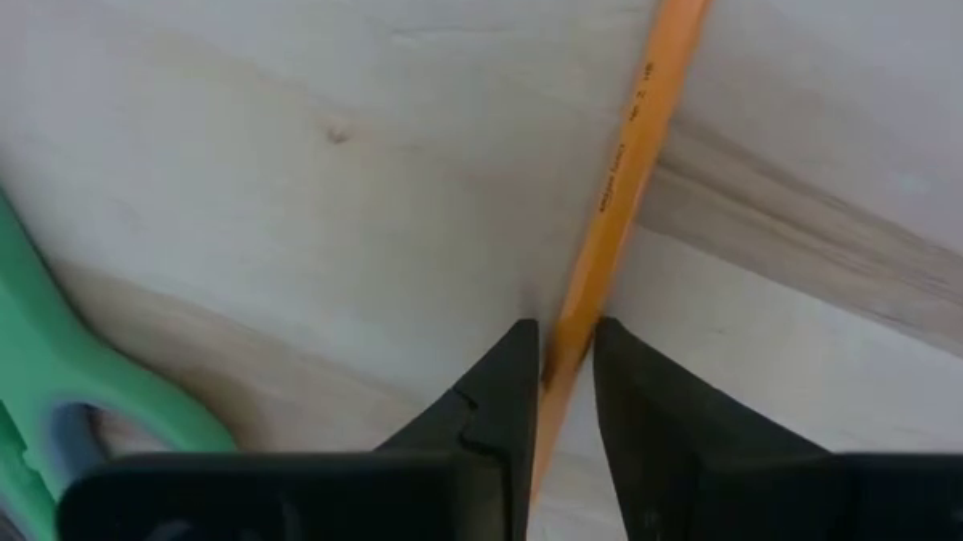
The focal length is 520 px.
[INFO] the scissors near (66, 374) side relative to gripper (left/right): left
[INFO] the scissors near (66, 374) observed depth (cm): 10
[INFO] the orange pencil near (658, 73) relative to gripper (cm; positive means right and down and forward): +1, -5, -1
